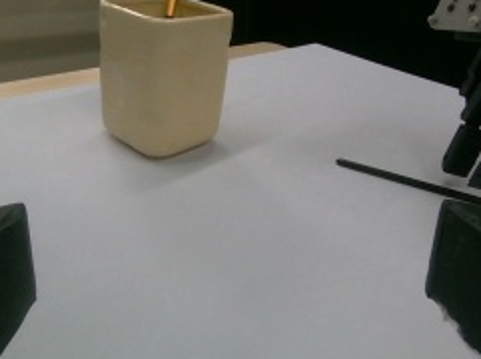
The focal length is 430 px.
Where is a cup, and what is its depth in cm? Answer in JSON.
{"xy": [164, 72], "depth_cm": 30.3}
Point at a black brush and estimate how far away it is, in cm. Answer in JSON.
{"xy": [426, 186], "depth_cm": 34.4}
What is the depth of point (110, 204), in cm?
29.4
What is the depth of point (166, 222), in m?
0.28
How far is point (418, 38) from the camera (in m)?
1.01
